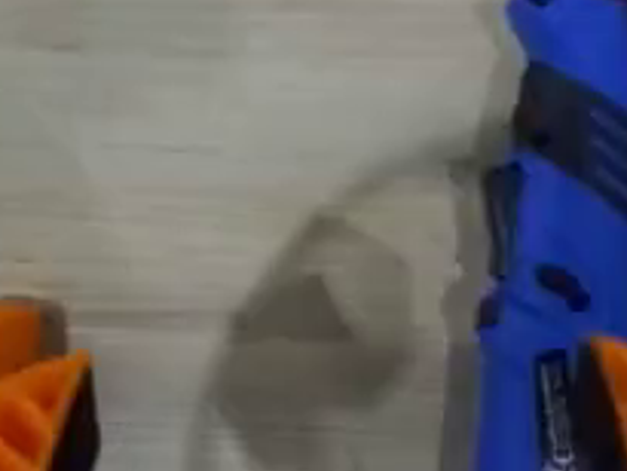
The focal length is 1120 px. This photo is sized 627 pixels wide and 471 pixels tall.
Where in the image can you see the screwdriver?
[561, 399]

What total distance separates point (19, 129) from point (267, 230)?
0.296ft

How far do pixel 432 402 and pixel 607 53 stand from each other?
12.3 cm

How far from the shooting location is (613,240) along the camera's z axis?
0.33 metres

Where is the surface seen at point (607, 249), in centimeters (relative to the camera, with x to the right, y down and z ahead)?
(8.5, 0.4, 32.6)

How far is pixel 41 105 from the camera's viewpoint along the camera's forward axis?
379 mm

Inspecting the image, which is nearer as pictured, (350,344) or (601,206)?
(601,206)

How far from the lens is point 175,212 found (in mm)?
375

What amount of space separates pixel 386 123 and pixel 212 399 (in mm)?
108

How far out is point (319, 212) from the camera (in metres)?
0.37

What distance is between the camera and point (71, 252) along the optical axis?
0.38m

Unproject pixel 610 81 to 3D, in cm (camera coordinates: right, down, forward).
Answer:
(8.6, -4.4, 32.9)

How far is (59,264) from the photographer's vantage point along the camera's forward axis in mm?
377

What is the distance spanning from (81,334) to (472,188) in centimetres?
14.0

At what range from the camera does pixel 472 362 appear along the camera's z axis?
1.204ft

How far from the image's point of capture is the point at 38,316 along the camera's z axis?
14.80 inches
